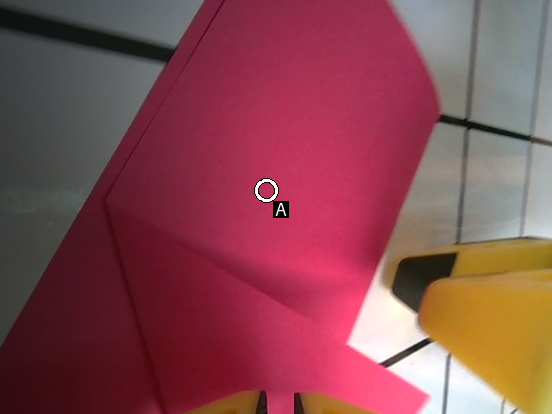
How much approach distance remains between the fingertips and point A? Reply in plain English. Looking down the gripper's axis, the fingertips are behind point A by 4.0 cm.
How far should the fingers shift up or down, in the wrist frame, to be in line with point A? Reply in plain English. In the end effector frame, the vertical misalignment between the approach axis and point A is 3.8 cm up.
